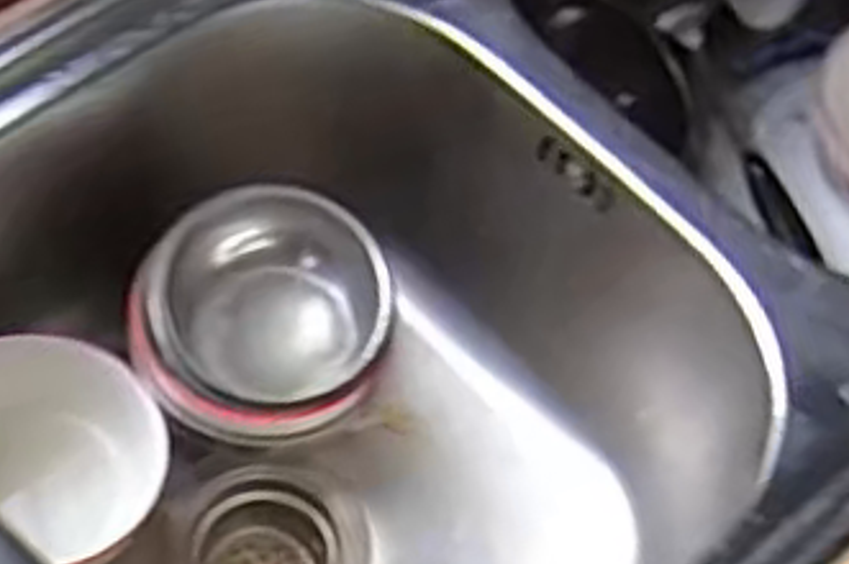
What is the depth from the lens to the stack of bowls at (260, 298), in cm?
77.2
